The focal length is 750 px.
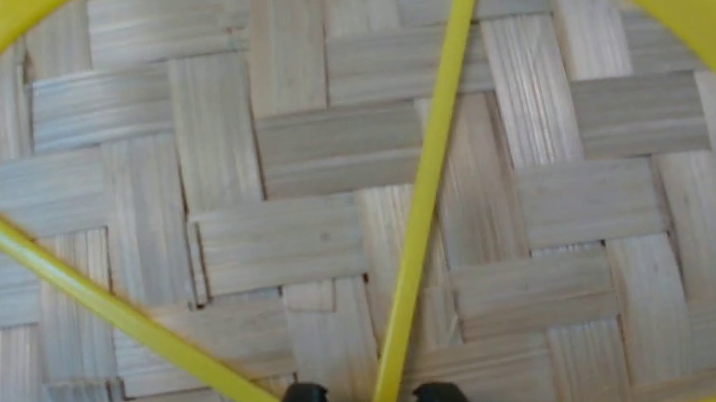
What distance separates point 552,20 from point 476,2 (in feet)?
0.048

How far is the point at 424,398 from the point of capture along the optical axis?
0.108 meters

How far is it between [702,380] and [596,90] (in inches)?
2.15

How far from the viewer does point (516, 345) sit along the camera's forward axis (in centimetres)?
12.5

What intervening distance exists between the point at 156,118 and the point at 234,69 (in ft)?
0.053

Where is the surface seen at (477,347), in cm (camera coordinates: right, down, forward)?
(2.0, 2.4, 12.5)

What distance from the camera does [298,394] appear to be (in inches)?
4.27

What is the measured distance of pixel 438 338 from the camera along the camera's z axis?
124 mm

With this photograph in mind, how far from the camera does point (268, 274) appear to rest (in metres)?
0.124

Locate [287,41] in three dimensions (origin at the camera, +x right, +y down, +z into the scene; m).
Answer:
(-0.013, -0.028, 0.136)

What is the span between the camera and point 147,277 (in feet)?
0.404

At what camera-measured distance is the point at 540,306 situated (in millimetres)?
127

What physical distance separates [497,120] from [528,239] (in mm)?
22

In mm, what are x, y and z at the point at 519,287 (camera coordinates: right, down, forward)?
(27, 15, 127)

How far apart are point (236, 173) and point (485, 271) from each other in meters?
0.045

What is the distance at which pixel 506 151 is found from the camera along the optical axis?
5.29 inches

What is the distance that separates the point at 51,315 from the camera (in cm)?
12.2
